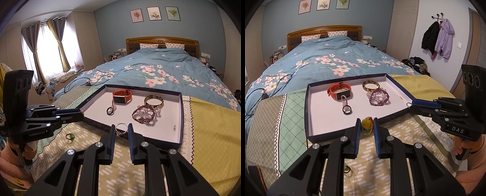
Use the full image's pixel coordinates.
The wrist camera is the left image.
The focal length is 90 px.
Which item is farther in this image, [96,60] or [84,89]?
[96,60]

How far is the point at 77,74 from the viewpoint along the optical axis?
215.0 cm

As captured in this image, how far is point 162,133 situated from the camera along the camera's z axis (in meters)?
0.185

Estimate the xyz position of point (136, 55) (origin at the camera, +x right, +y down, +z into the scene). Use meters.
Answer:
(0.296, -0.906, 1.518)

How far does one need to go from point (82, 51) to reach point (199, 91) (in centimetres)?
259.7

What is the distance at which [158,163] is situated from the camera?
5.2 centimetres

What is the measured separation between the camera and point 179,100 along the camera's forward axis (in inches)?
9.94

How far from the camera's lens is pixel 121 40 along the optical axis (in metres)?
2.098

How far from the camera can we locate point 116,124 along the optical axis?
233 mm

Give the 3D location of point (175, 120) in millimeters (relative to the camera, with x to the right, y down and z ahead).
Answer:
(139, 42, 203)

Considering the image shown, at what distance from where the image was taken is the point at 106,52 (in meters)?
2.582

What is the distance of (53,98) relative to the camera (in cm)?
167.8

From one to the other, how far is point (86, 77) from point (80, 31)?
1.993 metres

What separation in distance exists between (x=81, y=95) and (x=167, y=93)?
364mm

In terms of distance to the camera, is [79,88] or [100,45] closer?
[79,88]

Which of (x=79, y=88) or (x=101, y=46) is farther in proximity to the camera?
(x=101, y=46)

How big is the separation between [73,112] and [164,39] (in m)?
2.243
